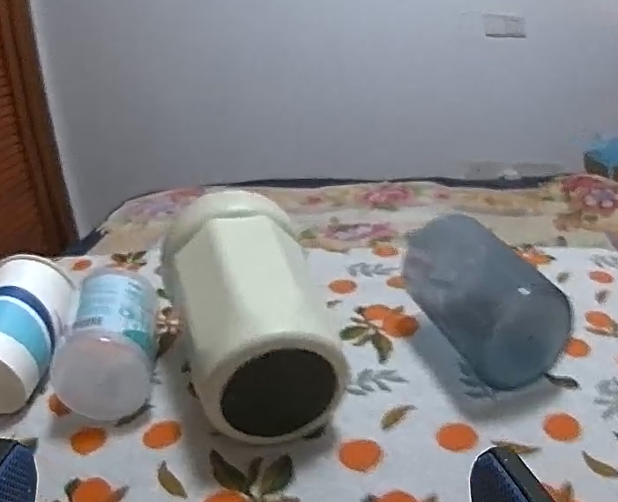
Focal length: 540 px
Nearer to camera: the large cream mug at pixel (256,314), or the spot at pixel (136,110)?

That would be the large cream mug at pixel (256,314).

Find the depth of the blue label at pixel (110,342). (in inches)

I'd say 10.0 in.

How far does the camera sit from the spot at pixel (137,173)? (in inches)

Its depth is about 92.0 in.

